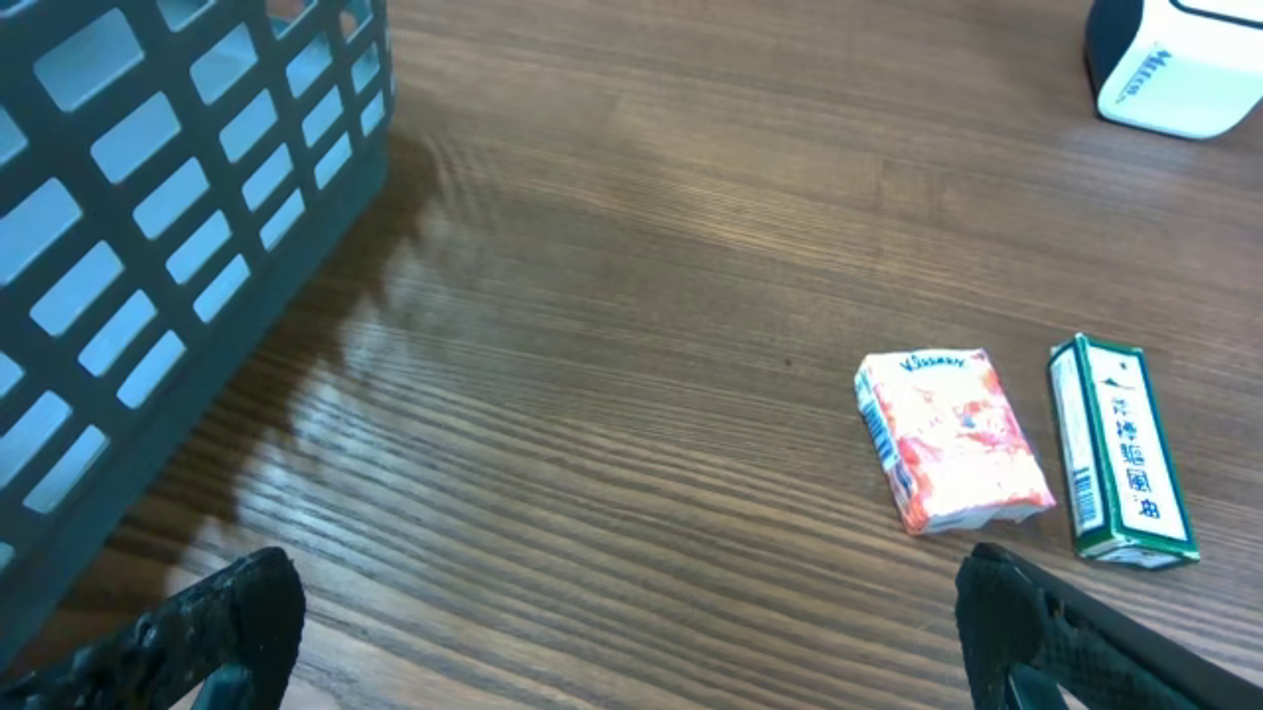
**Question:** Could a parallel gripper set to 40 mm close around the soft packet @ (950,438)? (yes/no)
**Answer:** No.

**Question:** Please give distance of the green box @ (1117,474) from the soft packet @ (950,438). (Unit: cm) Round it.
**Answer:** 7 cm.

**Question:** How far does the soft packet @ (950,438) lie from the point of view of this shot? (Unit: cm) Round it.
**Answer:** 25 cm.

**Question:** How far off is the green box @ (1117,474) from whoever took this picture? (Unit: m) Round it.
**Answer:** 0.25 m.

